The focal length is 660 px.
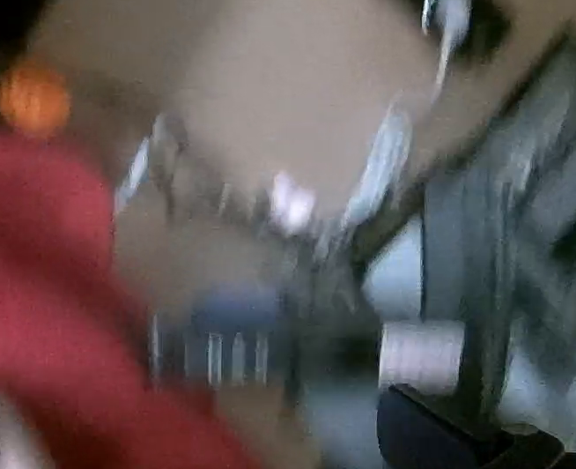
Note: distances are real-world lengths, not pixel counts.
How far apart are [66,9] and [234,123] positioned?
21.2 centimetres

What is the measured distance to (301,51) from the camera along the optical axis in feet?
2.055

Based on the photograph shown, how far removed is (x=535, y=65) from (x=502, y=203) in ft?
0.506

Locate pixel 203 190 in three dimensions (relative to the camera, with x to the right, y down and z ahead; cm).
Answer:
(-8.2, -4.3, 65.4)

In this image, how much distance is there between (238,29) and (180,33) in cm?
5.5

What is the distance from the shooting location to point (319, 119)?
69.4cm

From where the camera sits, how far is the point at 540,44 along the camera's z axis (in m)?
0.788

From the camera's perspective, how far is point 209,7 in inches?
21.53

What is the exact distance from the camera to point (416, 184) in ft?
2.522

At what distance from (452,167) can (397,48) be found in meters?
0.150

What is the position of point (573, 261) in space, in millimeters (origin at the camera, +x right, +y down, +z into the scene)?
(293, 27, 640)

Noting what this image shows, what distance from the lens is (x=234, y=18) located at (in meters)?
0.567

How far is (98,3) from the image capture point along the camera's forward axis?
49.1 cm

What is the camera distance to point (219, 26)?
1.851 ft

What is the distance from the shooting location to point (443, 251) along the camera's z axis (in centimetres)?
72.4

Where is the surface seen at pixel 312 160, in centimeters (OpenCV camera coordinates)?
(2.7, -8.0, 72.7)
